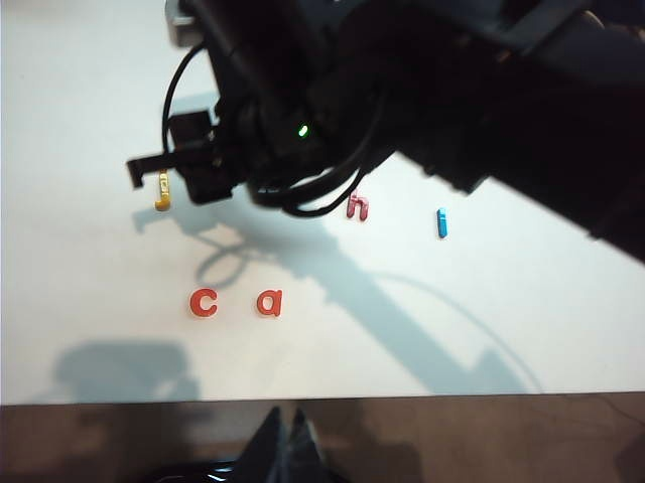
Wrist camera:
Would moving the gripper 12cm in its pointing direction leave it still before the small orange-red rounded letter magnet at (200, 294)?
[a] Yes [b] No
[a] Yes
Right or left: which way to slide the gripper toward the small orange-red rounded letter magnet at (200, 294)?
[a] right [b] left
[b] left
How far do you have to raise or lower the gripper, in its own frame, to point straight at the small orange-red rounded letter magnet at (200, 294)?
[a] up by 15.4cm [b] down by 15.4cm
[b] down by 15.4cm
